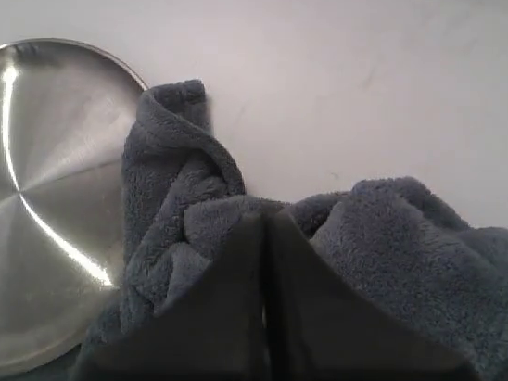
To center on the plate at pixel (31, 184), the arm must translate left.
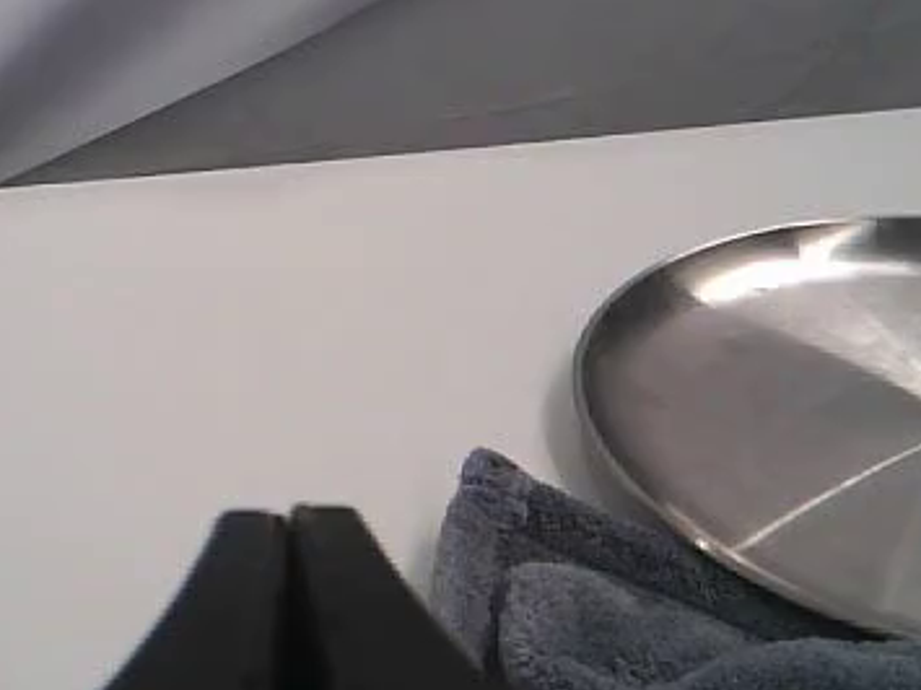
To center on the plate at pixel (878, 395), the arm must translate right.
